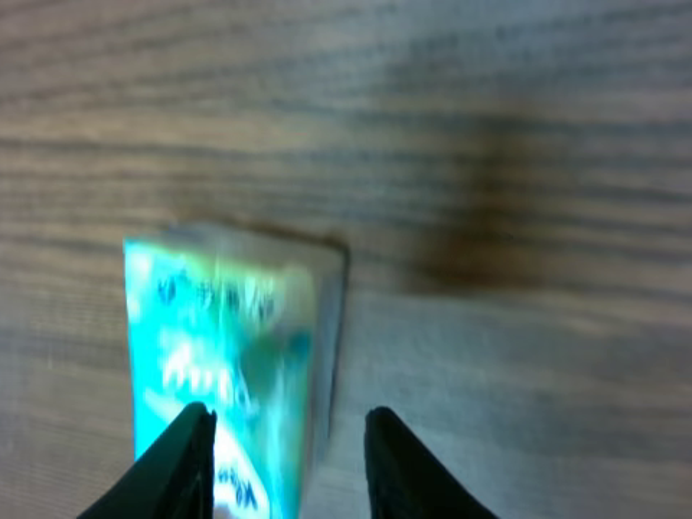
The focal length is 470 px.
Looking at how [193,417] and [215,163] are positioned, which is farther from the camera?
[215,163]

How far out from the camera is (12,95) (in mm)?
128

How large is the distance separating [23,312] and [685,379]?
7.62 inches

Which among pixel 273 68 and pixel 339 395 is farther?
pixel 339 395

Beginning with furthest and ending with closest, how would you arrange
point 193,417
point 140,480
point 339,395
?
point 339,395
point 193,417
point 140,480

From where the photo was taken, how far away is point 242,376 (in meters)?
0.107

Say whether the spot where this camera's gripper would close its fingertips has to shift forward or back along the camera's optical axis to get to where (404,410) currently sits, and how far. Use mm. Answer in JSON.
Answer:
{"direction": "forward", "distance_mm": 38}

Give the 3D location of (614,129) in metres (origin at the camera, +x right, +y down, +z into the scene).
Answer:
(0.056, -0.028, 0.103)

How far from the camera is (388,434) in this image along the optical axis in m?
0.080

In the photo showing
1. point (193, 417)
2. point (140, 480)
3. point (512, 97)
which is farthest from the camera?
point (512, 97)

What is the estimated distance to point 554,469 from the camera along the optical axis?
0.422 ft

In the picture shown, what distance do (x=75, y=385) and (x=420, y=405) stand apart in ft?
0.387

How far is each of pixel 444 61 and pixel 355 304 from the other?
6.3 cm

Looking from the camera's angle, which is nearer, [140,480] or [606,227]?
[140,480]

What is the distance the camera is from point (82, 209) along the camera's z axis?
5.31 inches

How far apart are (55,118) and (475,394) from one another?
0.141 metres

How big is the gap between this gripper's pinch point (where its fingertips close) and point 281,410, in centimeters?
1.6

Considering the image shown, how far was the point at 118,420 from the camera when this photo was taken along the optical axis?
0.512ft

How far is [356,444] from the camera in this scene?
0.456 feet

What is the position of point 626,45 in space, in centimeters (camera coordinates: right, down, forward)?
(5.6, -4.3, 9.9)

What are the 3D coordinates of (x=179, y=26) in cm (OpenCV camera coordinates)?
(-4.2, -5.9, 11.4)

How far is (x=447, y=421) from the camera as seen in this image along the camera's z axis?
0.131m

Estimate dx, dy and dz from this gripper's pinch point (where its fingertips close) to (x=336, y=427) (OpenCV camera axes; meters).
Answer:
(0.006, 0.015, 0.044)

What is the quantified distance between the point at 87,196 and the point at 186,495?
9.8 cm

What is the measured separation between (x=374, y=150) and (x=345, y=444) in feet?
0.282

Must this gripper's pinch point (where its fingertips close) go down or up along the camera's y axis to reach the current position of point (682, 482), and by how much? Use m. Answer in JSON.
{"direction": "down", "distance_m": 0.021}

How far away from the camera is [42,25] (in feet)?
0.395
